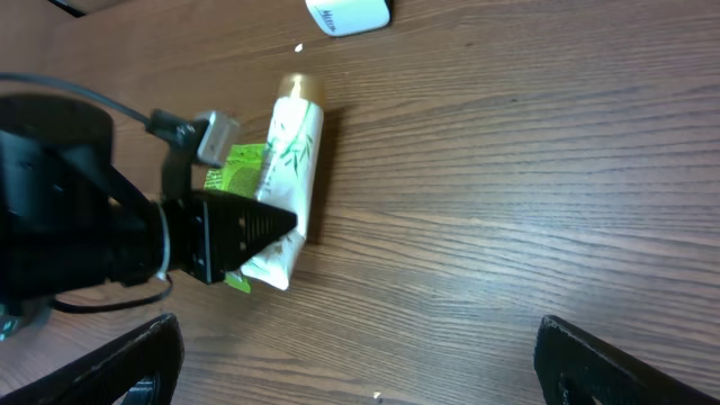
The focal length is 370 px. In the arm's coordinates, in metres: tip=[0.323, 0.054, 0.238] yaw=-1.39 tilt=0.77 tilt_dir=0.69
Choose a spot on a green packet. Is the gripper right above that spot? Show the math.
Green packet: at (233, 179)
Spot straight below the gripper: (480, 300)
Offset right in the picture ≈ -0.261 m
Offset up in the picture ≈ 0.129 m
Picture right, in the arm's axes = (cos(yaw), sin(yaw)) = (cos(-1.39), sin(-1.39)) = (0.180, -0.984)
Picture up, in the arm's axes = (-sin(yaw), cos(yaw)) = (0.984, 0.180)
Move = offset right · picture right + offset up · picture up = -0.261 · (0.180, -0.984) + 0.129 · (0.984, 0.180) = (0.080, 0.280) m
Goal = tip + move = (0.323, 0.054) + (0.080, 0.280) = (0.403, 0.334) m
Length of the move = √(0.080² + 0.280²) = 0.291 m
Lined up (within 0.02 m)? 0.291 ≥ 0.02, so no
